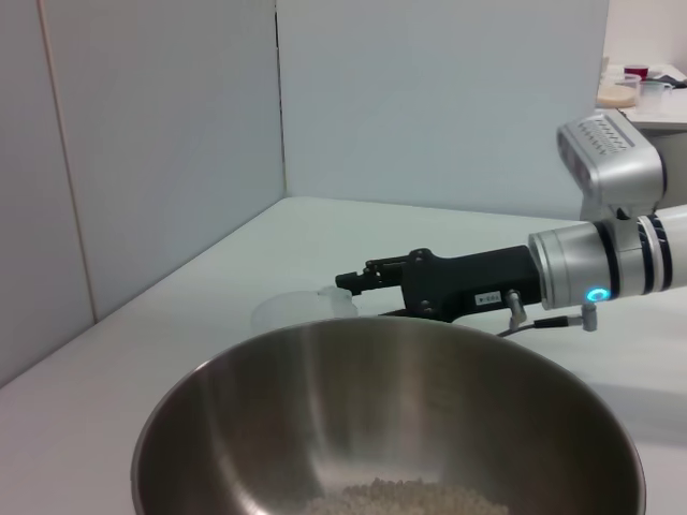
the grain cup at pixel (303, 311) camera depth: 0.60 metres
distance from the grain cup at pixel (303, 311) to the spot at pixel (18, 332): 0.23 metres
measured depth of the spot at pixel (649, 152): 0.37 metres
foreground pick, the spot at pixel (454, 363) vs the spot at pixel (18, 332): The spot at pixel (454, 363)
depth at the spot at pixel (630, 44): 1.99 metres
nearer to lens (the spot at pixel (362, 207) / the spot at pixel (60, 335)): The spot at pixel (60, 335)
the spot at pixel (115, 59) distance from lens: 0.56 metres
